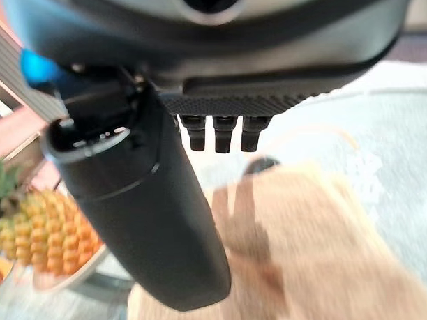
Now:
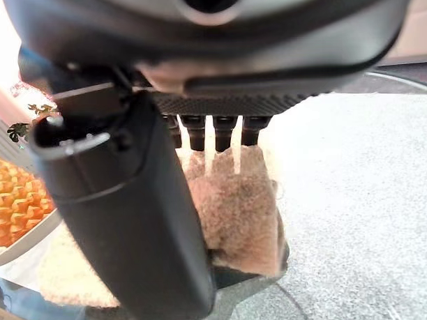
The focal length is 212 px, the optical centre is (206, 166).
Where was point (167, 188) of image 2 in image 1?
on the gripper
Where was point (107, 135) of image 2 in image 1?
moved
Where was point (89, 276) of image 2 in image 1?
out of view
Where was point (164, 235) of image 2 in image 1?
on the gripper
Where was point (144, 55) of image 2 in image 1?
on the gripper
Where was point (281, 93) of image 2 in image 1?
on the gripper
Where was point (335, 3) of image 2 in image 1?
on the gripper
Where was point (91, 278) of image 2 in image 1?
out of view
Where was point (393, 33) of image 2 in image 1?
on the gripper
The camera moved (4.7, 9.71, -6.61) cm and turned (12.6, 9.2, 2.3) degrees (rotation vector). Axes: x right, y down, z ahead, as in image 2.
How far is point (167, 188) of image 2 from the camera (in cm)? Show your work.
In image 1: it moves with the camera, so can't triangulate
Estimated depth ~ 6.6 cm
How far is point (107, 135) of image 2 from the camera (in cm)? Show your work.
In image 1: it moved, so can't triangulate
Estimated depth ~ 5.0 cm
